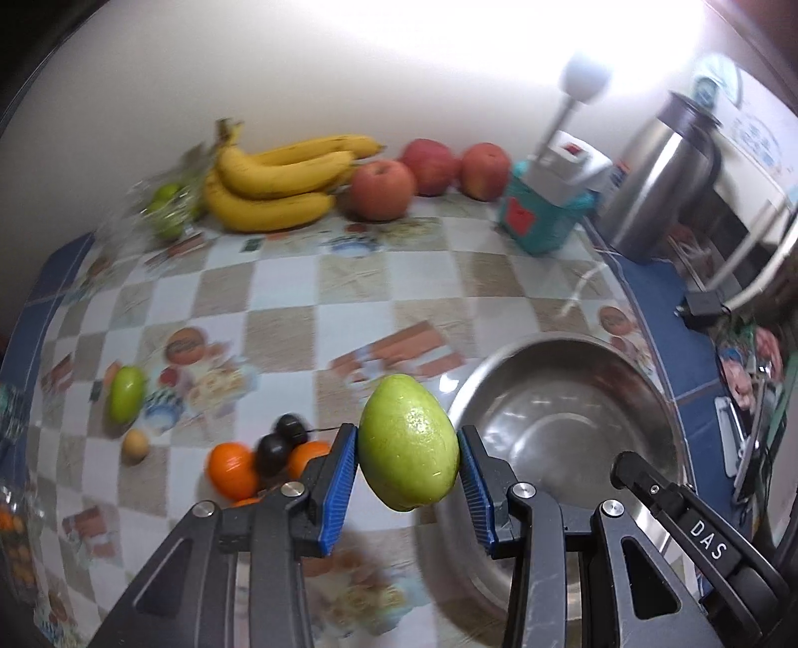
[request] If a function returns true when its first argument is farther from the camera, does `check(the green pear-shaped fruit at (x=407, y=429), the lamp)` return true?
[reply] no
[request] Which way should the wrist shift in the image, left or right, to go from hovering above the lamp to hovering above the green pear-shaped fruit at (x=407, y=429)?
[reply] left
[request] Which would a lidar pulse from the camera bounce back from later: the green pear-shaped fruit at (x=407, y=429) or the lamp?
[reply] the lamp
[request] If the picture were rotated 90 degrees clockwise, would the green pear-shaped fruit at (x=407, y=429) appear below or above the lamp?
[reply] above
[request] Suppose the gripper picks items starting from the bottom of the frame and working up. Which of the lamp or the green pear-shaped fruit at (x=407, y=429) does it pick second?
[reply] the lamp
